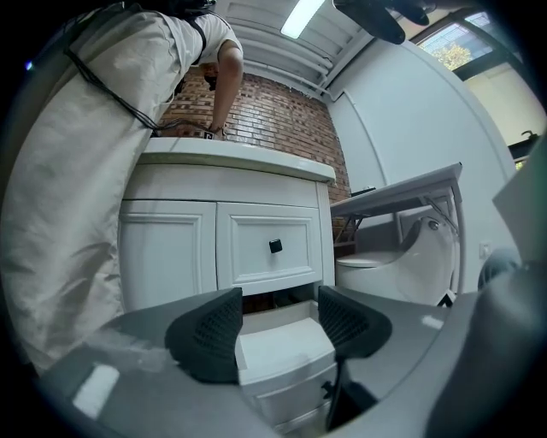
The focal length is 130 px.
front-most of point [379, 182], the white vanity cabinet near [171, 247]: the white vanity cabinet near [171, 247]
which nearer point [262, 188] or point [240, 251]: point [240, 251]
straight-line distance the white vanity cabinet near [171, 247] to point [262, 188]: 10.3 inches
